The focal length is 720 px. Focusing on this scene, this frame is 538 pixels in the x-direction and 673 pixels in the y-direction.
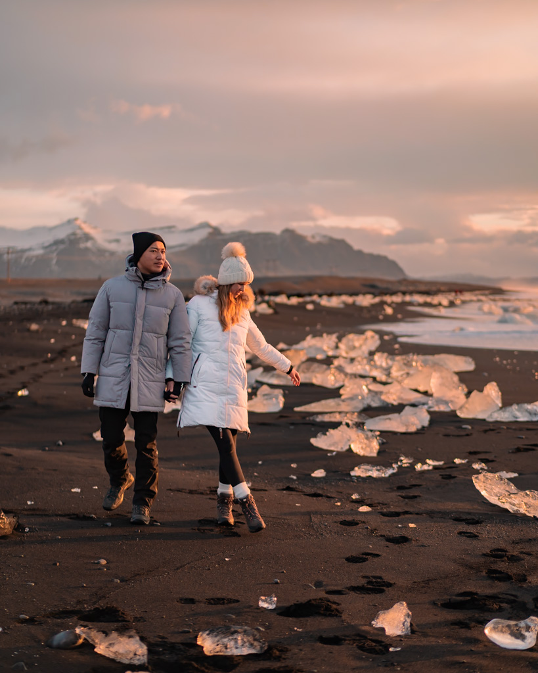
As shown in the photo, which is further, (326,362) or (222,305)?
(326,362)

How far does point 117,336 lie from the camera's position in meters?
4.77

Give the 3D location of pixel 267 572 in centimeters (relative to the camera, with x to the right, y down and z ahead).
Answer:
(-1, 127, 390)

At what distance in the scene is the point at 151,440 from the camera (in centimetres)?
486

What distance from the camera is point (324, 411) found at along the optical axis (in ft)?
29.5

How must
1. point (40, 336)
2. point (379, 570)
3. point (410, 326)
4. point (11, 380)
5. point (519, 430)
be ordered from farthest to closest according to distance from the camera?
point (410, 326), point (40, 336), point (11, 380), point (519, 430), point (379, 570)

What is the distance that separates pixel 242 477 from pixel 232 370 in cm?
70

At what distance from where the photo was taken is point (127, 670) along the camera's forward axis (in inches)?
109

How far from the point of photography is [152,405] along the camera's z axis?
15.6 feet

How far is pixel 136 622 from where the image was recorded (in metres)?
3.20

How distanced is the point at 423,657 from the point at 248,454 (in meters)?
4.16

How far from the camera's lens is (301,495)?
562 cm

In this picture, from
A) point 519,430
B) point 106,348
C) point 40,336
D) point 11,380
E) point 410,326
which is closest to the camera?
point 106,348

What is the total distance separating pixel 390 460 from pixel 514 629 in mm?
3623

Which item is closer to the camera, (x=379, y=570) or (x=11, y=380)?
(x=379, y=570)

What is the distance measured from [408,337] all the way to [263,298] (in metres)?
16.0

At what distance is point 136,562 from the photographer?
157 inches

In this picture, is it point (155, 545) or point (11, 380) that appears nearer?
point (155, 545)

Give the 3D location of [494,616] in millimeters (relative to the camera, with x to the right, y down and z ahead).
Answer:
(1037, 1286, 3318)

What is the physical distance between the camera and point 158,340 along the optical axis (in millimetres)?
4812

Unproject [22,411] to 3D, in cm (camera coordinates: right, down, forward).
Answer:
(-302, 92, 888)

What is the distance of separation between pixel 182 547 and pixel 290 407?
5.07 m

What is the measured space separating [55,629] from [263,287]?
6667 centimetres
